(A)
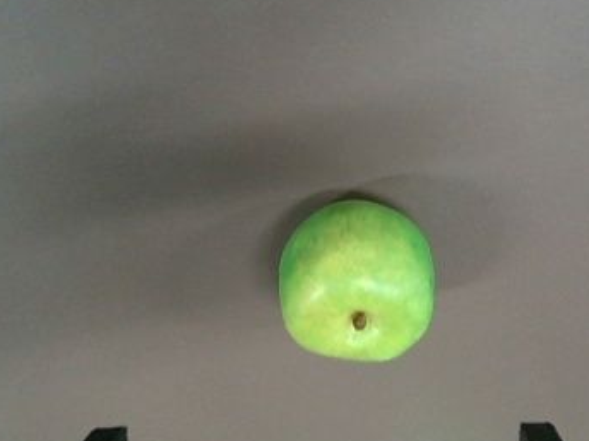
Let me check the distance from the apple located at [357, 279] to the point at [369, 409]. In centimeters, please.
17.7

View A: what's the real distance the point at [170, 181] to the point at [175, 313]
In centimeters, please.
9.3

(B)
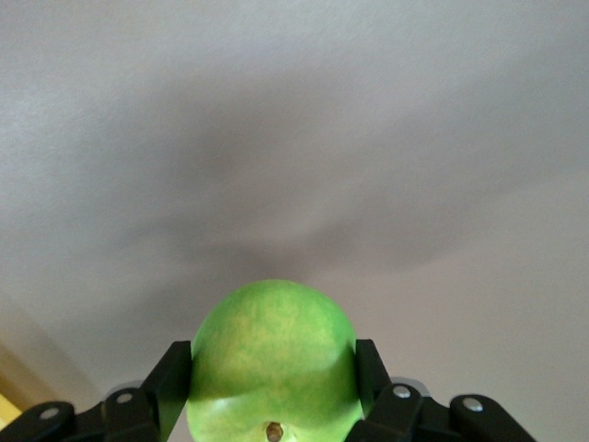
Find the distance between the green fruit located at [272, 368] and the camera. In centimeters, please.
13.5

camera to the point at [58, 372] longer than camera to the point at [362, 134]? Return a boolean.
True

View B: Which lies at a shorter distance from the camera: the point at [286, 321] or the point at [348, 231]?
point at [286, 321]

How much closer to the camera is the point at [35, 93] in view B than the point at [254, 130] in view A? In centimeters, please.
12.5

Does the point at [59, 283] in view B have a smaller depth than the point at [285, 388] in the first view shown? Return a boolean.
True

